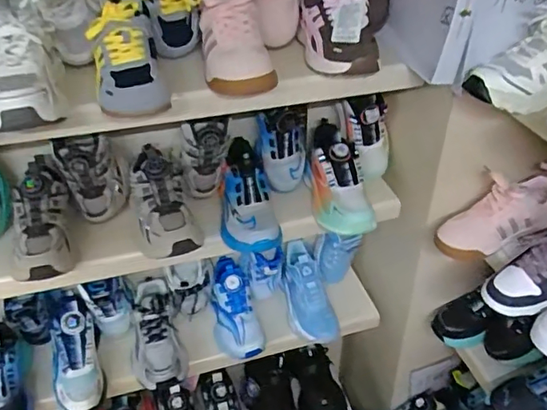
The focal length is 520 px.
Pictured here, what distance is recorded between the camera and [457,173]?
916 mm

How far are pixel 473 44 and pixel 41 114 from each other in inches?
23.89

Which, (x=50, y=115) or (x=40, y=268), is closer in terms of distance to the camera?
(x=50, y=115)

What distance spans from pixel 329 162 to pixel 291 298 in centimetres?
35.4

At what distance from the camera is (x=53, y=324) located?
1033mm

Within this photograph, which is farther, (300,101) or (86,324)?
(86,324)

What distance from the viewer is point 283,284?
1150mm

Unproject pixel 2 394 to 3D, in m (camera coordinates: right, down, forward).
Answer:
(-0.497, 0.348, 0.969)

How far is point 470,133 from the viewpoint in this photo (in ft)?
2.773

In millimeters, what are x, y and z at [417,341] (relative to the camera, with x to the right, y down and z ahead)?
(333, 317, 1201)

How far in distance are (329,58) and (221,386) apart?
0.799 metres

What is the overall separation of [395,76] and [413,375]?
0.808 metres

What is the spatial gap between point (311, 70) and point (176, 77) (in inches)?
8.10

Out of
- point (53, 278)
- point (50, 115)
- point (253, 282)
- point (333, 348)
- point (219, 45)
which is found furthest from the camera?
point (333, 348)

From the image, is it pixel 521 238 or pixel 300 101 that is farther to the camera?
pixel 521 238

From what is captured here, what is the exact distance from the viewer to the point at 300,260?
1171 mm

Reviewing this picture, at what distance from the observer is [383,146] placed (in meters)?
0.974

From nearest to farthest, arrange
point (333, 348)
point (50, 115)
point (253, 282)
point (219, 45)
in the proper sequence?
point (50, 115) < point (219, 45) < point (253, 282) < point (333, 348)

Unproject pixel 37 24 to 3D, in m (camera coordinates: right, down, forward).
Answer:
(-0.301, -0.230, 0.670)

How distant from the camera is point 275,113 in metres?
0.868

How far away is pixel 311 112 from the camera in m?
1.016

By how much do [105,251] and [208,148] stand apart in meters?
0.241

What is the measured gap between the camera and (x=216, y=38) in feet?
2.388
